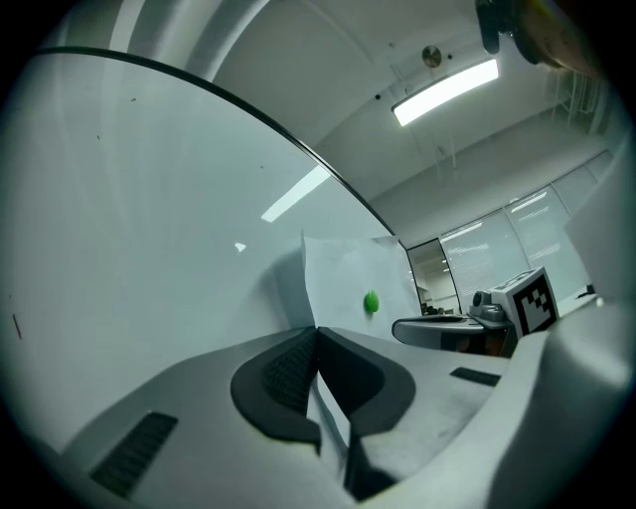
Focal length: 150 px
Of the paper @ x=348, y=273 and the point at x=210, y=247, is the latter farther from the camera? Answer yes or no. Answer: no
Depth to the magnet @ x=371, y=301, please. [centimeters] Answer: 18.1 cm
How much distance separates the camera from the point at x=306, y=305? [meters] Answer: 0.114 m
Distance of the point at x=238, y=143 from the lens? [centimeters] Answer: 11.3 cm
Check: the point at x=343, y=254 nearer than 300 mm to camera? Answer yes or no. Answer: yes
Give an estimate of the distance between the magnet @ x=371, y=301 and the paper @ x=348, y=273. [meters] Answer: 0.050 m
